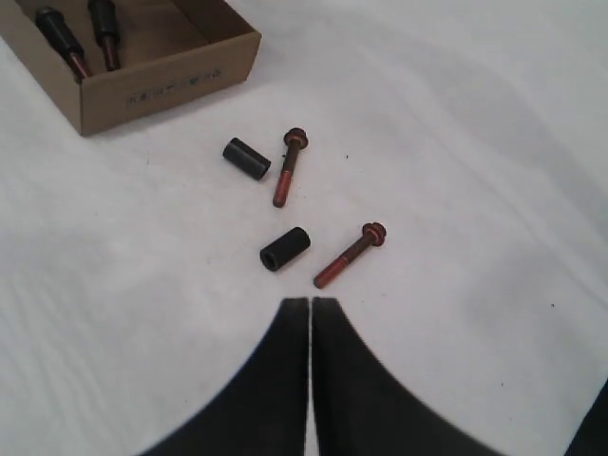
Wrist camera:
How much farther the surface at x=517, y=286 is than the surface at x=12, y=113 from the camera: nine centimetres.
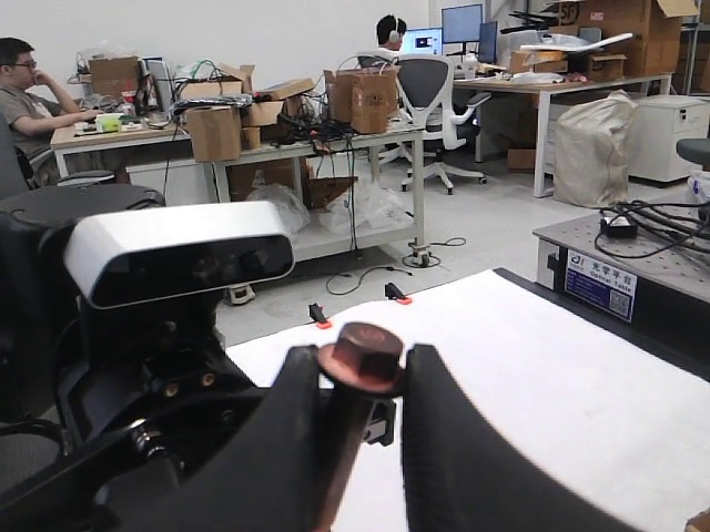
How much farther the surface at x=666, y=446 is than the surface at x=130, y=337 from the camera: thirty-one centimetres.
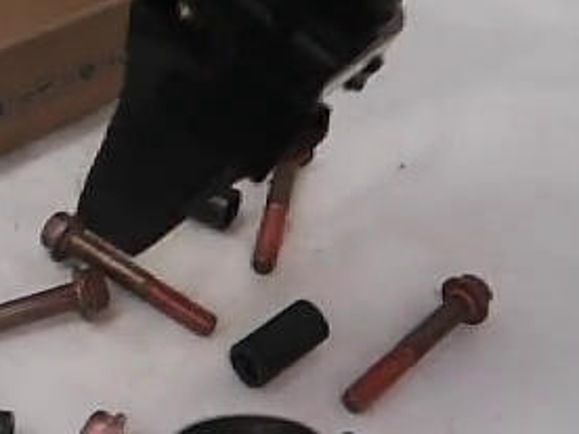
How much farther the surface at x=61, y=59 is than the surface at x=168, y=177 from the camera: thirteen centimetres.
